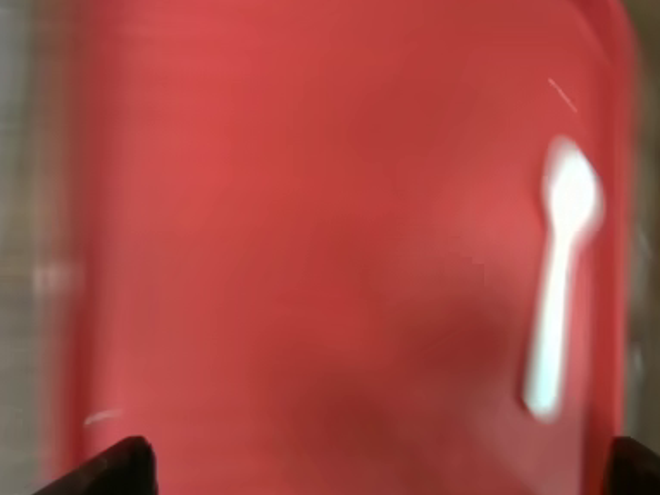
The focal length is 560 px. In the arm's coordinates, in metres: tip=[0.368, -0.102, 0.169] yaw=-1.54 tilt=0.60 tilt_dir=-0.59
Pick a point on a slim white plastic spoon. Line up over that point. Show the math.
Slim white plastic spoon: at (572, 197)
Spot straight below the gripper: (239, 344)
Error right in the image ≈ 0.191 m
Error up in the image ≈ 0.080 m
Image right, in the arm's axes = (cos(yaw), sin(yaw)) = (cos(-1.54), sin(-1.54)) = (0.031, -1.000)
Image up, in the arm's axes = (-sin(yaw), cos(yaw)) = (1.000, 0.031)
Move = error right * image right + error up * image up = 0.191 * (0.031, -1.000) + 0.080 * (1.000, 0.031) = (0.086, -0.189) m
Goal = tip + move = (0.368, -0.102) + (0.086, -0.189) = (0.454, -0.291) m
Distance to move = sqrt(0.086^2 + (-0.189)^2) = 0.208 m
Lined up already (within 0.02 m)? 0.208 >= 0.02, so no
